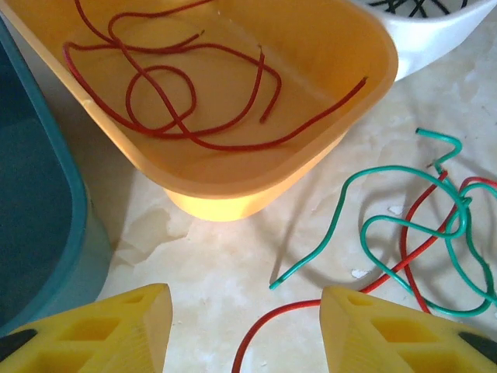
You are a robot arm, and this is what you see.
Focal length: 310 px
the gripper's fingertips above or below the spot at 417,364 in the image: above
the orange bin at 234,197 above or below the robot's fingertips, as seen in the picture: above
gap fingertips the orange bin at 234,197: 1.8 inches
